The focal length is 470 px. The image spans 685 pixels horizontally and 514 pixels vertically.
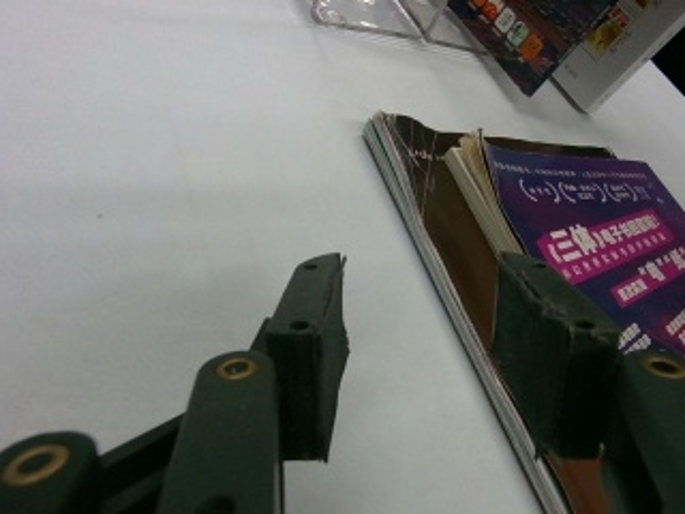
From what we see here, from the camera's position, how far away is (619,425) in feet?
0.22

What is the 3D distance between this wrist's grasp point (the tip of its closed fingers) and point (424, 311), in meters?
0.07

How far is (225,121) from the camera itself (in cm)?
19.2

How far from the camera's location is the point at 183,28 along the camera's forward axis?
8.47 inches

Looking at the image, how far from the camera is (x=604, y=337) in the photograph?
0.224 ft

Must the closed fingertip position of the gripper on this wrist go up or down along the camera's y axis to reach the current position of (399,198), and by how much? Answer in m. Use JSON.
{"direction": "up", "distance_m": 0.033}

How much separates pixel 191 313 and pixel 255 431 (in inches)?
3.56

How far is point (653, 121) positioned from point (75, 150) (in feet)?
1.56

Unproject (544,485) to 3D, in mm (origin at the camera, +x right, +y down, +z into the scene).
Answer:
(65, 73, 143)

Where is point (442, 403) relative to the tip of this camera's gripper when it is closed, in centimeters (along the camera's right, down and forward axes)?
(1.5, 4.3, 4.4)

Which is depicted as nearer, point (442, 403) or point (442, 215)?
point (442, 403)

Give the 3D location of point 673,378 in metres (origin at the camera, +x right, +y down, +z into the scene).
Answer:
(0.047, 0.017, 0.062)

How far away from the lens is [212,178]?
0.17 metres

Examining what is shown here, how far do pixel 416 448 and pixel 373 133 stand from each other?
0.445ft

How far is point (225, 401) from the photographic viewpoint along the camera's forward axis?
6.4 centimetres

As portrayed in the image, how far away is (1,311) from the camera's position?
0.12 m

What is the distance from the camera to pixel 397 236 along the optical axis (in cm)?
19.3

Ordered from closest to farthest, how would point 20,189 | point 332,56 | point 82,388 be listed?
point 82,388 < point 20,189 < point 332,56

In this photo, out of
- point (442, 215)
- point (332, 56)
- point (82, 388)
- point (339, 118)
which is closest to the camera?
point (82, 388)

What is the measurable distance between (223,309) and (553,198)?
0.563 ft

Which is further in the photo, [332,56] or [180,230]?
[332,56]

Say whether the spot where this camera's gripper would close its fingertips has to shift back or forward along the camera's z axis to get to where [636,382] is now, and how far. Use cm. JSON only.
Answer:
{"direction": "back", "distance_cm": 5.0}

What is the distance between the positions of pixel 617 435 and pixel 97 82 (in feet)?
0.64

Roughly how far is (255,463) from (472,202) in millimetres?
180

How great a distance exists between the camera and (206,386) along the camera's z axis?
0.219 feet

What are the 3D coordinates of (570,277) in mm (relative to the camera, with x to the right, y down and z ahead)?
(100, 9, 196)
